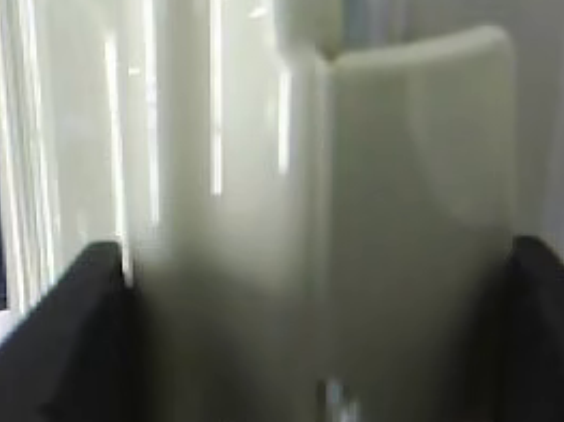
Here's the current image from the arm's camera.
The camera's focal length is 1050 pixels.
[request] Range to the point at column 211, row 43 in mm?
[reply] 96
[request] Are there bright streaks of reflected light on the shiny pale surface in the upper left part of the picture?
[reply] Yes, several bright white streaks of light show on it.
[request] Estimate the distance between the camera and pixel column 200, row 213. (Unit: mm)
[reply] 103
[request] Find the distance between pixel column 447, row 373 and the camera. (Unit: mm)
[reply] 106
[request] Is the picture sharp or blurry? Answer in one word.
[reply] Blurry
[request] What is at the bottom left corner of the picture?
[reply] It is a blurry black part that looks like one of the gripper's fingers.
